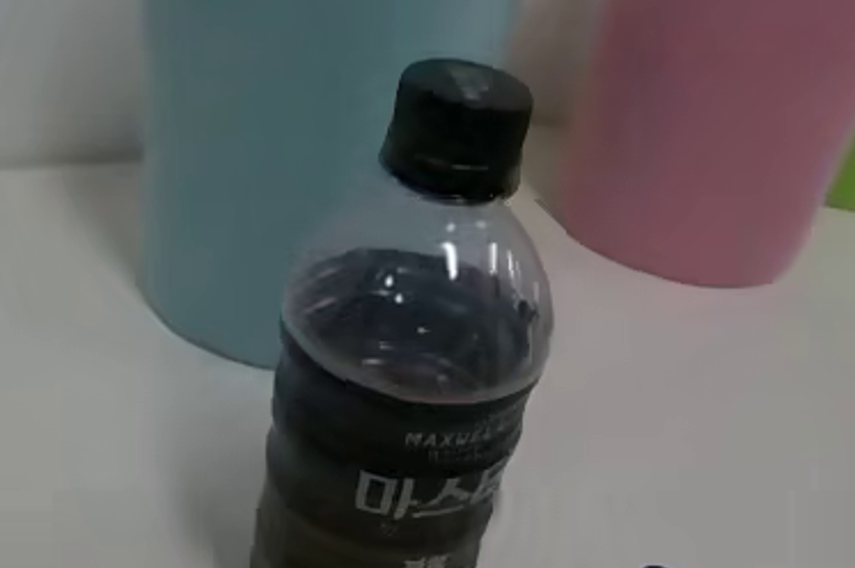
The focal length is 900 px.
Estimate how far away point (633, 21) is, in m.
0.466
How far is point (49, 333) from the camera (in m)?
0.411
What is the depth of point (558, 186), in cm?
55.8
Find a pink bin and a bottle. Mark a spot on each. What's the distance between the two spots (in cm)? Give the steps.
Pink bin: pixel (723, 81), depth ~ 44.3 cm
Bottle: pixel (406, 367), depth ~ 20.7 cm
Difference in the image plane ~ 22.9 cm
Depth difference = 44.3 - 20.7 = 23.6 cm
Distance = sqrt(difference in the image plane**2 + depth difference**2) = sqrt(22.9**2 + 23.6**2) = 32.9 cm
